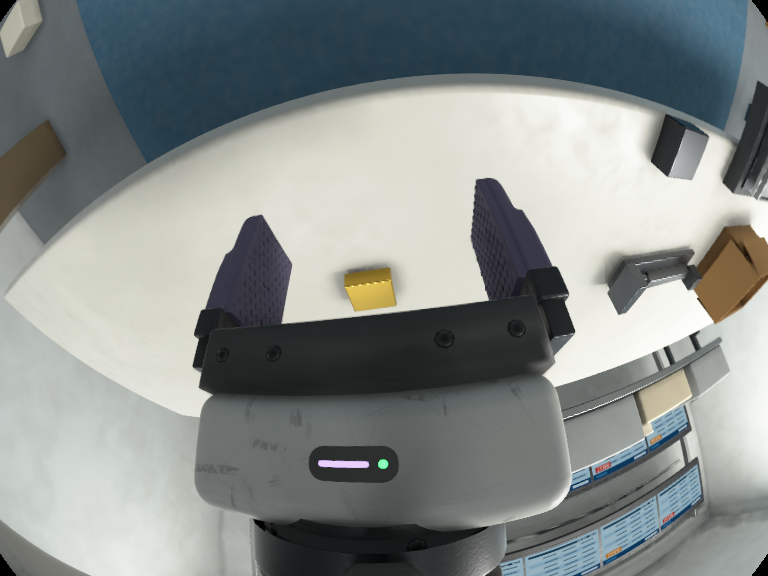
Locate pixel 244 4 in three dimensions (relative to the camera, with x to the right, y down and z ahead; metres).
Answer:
(-0.424, -0.861, 0.461)

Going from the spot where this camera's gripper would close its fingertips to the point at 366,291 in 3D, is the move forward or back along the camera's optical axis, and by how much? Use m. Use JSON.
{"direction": "forward", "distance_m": 0.167}

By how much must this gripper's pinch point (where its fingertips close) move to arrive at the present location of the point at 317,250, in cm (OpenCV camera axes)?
(-5.9, -0.7, 14.0)

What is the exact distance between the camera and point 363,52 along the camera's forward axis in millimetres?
662

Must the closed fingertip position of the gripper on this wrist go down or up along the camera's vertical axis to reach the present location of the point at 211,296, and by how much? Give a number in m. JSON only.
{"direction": "down", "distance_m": 0.033}

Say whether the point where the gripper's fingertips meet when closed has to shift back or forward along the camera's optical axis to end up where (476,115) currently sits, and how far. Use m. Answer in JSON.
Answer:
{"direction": "forward", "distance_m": 0.041}

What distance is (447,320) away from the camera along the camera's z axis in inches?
2.59

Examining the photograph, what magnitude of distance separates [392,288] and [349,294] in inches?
1.81

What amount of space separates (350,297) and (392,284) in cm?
4.8

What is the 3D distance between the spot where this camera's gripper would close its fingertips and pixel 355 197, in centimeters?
10.7

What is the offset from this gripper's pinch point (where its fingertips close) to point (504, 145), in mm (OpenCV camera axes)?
(101, -83, 60)

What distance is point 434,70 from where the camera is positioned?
0.72 meters

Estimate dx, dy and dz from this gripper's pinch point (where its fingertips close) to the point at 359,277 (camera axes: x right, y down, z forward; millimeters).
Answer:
(-20, 19, 163)

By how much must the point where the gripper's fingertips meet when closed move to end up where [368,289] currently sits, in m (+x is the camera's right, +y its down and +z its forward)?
(-0.010, 0.031, 0.165)

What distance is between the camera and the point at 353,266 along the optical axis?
290 millimetres

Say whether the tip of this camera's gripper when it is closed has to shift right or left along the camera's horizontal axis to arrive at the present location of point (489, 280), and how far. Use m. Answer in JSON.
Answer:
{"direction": "right", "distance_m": 0.049}

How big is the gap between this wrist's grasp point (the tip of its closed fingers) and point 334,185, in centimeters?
10.5

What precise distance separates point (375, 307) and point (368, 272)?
4.8 centimetres

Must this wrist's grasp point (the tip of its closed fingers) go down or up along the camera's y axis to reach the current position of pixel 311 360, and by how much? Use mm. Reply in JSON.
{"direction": "down", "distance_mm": 47}

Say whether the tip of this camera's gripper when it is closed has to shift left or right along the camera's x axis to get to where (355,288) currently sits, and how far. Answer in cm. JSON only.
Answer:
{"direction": "left", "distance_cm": 2.4}
